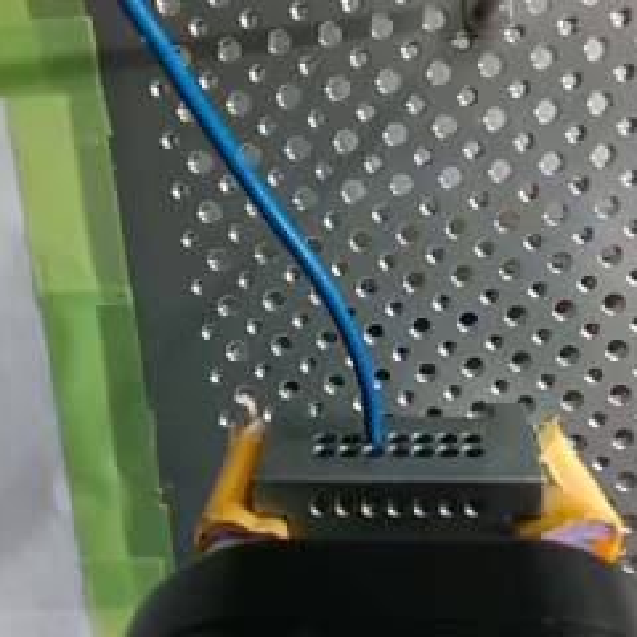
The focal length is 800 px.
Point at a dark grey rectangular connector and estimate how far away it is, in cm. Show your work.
Pixel: (449, 481)
Edges: (255, 483), (541, 469)
Apparent size = sqrt((541 - 255)**2 + (483 - 469)**2) = 286 px
Physical size ~ 4.1 cm
Depth = focal length * physical size / apparent size = 800 * 4.1 / 286 = 11.5 cm
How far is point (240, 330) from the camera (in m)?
0.341
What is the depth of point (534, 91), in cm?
31.2
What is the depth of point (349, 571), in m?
0.079
